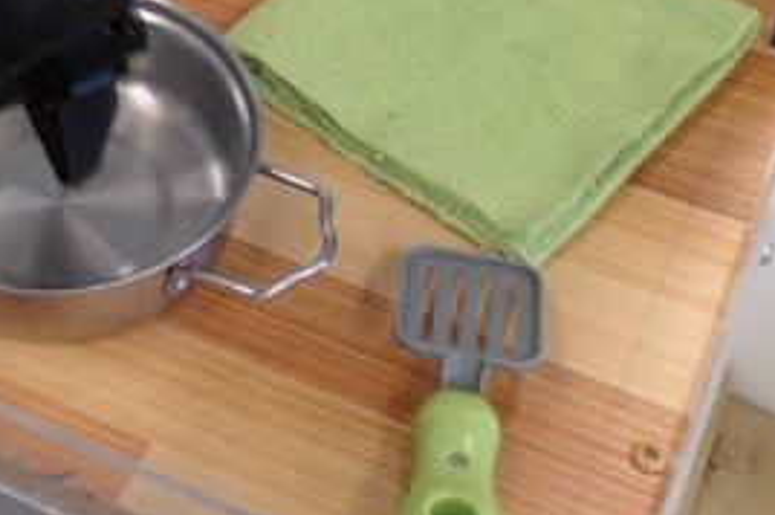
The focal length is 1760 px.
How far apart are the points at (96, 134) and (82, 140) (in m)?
0.004
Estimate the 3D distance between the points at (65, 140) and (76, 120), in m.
0.009
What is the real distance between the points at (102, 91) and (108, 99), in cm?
0.6
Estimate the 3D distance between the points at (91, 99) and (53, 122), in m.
0.019
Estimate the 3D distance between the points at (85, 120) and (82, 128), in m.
0.004
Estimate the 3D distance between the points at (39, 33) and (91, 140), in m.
0.044
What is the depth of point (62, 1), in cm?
37.5
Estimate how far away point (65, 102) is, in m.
0.384
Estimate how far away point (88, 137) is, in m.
0.404
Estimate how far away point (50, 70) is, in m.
0.388
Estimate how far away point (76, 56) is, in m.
0.385
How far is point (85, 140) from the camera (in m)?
0.405
